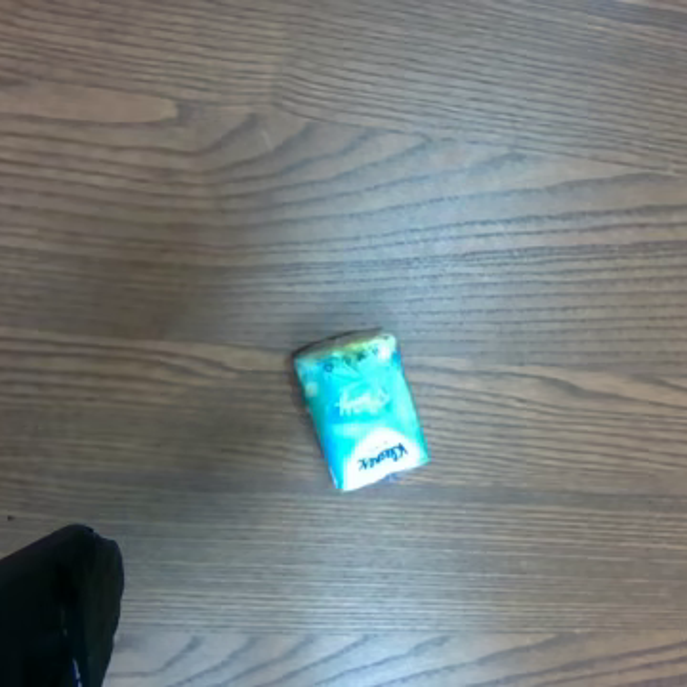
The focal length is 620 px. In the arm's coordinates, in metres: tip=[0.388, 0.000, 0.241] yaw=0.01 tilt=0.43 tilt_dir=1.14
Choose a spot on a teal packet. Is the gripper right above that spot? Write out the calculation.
Teal packet: pixel (348, 369)
Where the gripper would land: (323, 381)
Error right in the picture: about 0.012 m
Error up in the picture: about 0.007 m
Picture right, in the arm's axes = (cos(yaw), sin(yaw)) = (cos(0.01), sin(0.01)) = (1.000, 0.010)
Picture up, in the arm's axes = (-sin(yaw), cos(yaw)) = (-0.010, 1.000)
Move = error right * picture right + error up * picture up = 0.012 * (1.000, 0.010) + 0.007 * (-0.010, 1.000) = (0.012, 0.007) m
Target = tip + move = (0.388, 0.000) + (0.012, 0.007) = (0.400, 0.007) m
Distance to move = sqrt(0.012^2 + 0.007^2) = 0.014 m
Lined up (within 0.02 m)? 0.014 < 0.02, so yes
